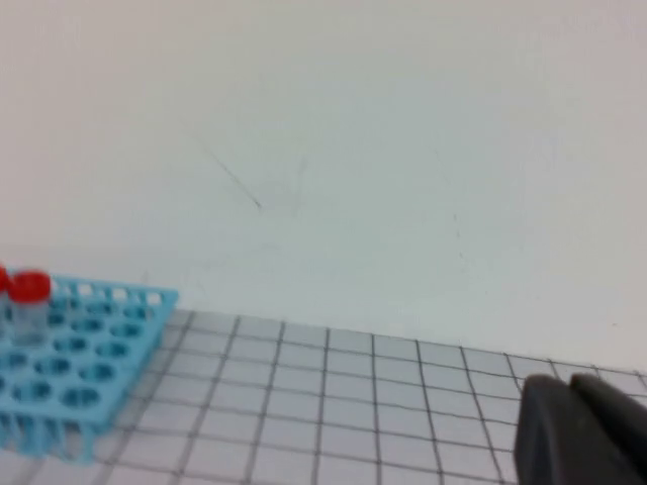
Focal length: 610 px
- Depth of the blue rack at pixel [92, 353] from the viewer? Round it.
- Around 0.49 meters.
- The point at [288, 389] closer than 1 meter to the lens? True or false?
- True.
